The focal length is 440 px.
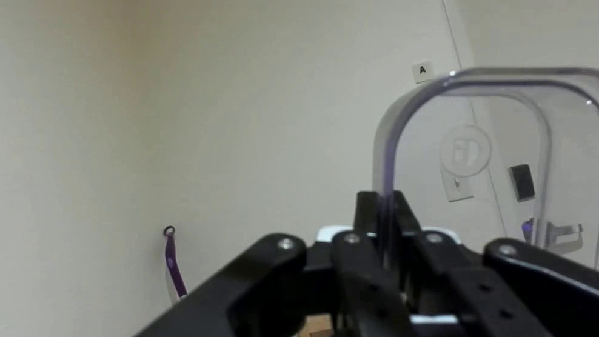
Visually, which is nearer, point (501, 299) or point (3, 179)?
point (501, 299)

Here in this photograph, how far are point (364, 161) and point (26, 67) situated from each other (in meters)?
0.905

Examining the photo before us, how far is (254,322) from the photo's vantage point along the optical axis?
0.104 m

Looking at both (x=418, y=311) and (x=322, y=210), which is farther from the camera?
(x=322, y=210)

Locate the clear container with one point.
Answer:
(384, 166)

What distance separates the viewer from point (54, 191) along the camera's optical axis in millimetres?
1011

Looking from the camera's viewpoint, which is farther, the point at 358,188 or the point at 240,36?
the point at 240,36

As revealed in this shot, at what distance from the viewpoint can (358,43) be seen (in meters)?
1.384

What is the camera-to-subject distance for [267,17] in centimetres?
143.3

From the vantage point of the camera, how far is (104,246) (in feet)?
3.725

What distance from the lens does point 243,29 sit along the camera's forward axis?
56.83 inches

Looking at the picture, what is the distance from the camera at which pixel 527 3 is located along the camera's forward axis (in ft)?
4.272

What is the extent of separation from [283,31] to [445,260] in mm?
1386

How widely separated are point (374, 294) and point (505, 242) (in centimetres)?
5.2

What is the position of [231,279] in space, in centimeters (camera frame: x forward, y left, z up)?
(10.8, 1.7, -2.7)

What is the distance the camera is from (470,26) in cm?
132.7

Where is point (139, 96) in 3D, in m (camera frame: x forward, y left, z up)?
(1.484, 0.531, 0.239)

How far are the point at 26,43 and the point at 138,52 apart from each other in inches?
18.84
